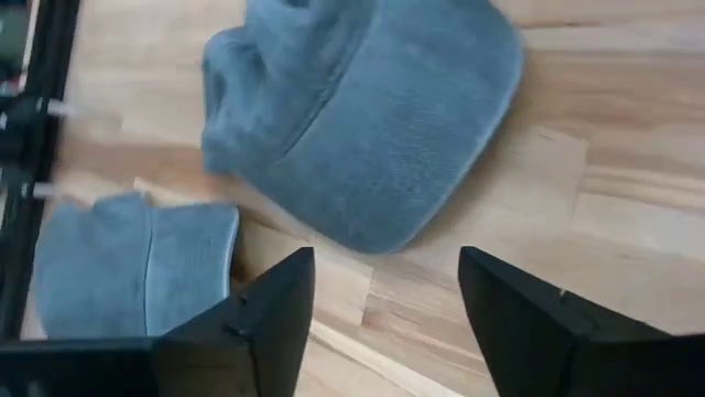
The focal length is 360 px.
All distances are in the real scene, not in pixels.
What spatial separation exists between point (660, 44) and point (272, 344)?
17.6cm

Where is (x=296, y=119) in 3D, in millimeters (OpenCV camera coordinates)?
(-30, -38, 168)

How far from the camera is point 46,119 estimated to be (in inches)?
17.66

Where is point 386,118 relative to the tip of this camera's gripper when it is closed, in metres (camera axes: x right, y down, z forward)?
(0.001, -0.054, 0.047)

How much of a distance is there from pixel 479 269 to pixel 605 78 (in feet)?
0.374

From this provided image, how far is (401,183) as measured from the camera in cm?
15.4

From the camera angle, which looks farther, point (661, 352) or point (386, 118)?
point (386, 118)

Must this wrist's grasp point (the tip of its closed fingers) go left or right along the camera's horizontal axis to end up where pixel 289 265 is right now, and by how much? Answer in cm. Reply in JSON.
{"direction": "left", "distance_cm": 2.8}

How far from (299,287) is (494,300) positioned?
0.046m

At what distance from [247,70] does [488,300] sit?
0.176 m

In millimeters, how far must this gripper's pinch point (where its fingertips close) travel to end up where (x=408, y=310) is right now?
88

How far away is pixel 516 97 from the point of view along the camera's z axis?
165mm

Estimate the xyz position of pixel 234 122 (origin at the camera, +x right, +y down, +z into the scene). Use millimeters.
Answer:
(-70, -43, 198)

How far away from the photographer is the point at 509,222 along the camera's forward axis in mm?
163

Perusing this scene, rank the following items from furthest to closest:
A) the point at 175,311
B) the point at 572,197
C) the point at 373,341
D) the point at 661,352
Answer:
the point at 175,311, the point at 373,341, the point at 572,197, the point at 661,352

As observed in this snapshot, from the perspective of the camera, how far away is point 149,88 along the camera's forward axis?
347 millimetres

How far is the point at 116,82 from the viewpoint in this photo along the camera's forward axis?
0.387 metres

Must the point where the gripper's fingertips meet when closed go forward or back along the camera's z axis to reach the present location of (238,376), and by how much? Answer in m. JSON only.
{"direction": "back", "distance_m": 0.057}

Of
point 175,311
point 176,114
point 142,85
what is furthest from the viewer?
point 142,85

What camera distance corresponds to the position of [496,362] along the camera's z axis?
0.278 ft

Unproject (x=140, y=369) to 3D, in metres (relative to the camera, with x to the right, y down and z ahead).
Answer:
(-0.021, 0.017, 0.035)

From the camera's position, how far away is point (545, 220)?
0.156 metres

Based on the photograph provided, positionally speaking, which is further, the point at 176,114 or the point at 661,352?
the point at 176,114

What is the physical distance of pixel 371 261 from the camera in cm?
20.1

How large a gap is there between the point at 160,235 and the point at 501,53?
0.792ft

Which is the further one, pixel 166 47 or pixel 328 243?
pixel 166 47

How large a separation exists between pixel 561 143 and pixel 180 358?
163 mm
